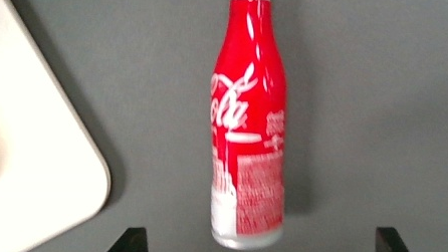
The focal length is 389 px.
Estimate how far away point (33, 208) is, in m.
0.328
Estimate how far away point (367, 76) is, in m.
0.283
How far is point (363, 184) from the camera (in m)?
0.293
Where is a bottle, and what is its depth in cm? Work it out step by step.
Pixel: (247, 141)
Opposite edges: (211, 107), (285, 108)
Size in pixels = √((285 - 211)² + (108 - 107)²) = 74 px
Real size ≈ 4.9 cm
Depth = focal length · real size / size in pixels = 389 · 4.9 / 74 = 25.8 cm
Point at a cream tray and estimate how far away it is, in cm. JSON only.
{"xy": [26, 162], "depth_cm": 32.3}
